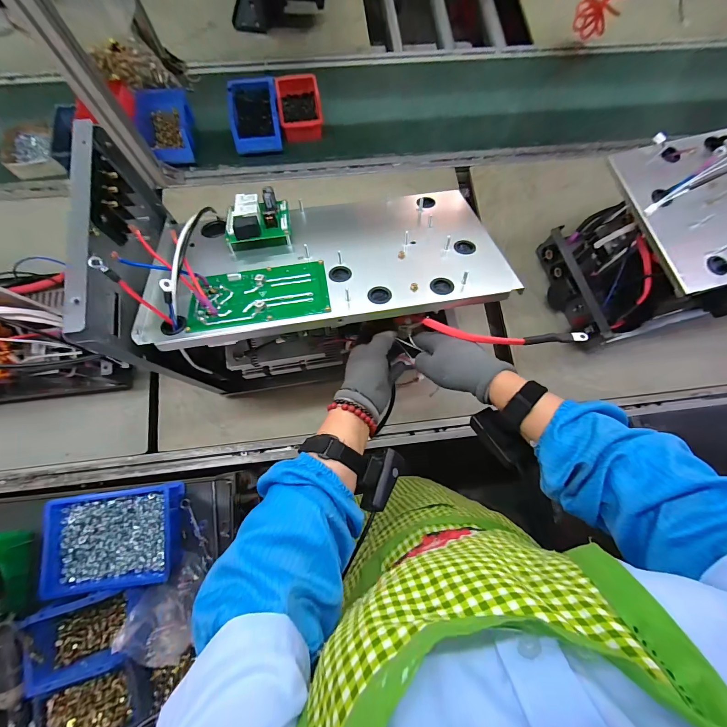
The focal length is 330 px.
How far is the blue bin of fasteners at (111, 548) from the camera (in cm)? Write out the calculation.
Edge pixels: (41, 551), (181, 531)
True span ≈ 24.0 cm
Span in the image = √((181 - 41)² + (551 - 531)²) = 141 px
Depth = focal length · true span / span in the image = 330 · 24.0 / 141 = 56.2 cm
